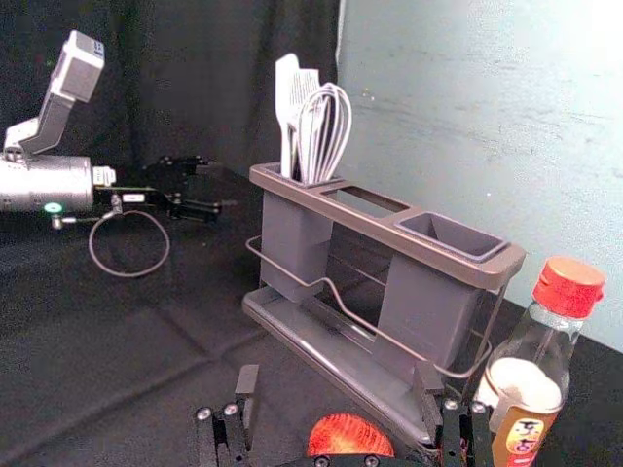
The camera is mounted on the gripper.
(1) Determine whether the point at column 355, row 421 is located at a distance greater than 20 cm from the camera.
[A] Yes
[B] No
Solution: [A]
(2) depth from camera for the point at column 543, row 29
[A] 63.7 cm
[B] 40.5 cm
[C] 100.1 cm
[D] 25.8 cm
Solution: [A]
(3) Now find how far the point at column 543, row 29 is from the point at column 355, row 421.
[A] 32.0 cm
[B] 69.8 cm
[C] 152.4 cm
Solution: [B]
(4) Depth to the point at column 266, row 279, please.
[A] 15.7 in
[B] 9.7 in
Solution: [A]
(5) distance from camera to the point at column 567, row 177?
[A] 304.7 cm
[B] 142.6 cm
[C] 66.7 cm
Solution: [C]
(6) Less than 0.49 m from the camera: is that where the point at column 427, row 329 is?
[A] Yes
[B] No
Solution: [A]
